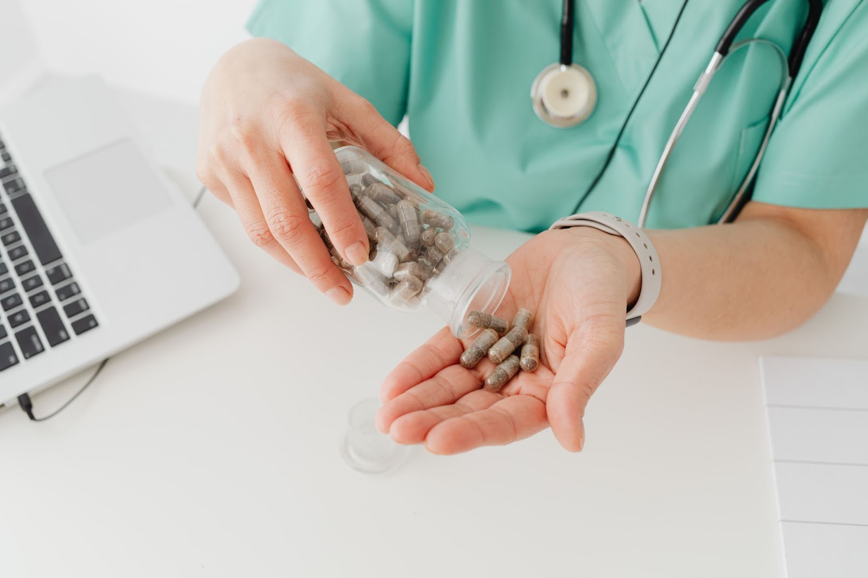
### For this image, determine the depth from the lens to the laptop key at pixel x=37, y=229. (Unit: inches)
It's roughly 20.7 in from the lens.

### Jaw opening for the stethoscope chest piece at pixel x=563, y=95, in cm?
About 4.2 cm.

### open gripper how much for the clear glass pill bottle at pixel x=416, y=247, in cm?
Probably around 6.3 cm.

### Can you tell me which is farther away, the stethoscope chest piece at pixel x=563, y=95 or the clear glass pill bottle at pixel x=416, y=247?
The stethoscope chest piece sits farther back.

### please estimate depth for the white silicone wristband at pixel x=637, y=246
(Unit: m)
Roughly 0.444 m from the viewpoint.

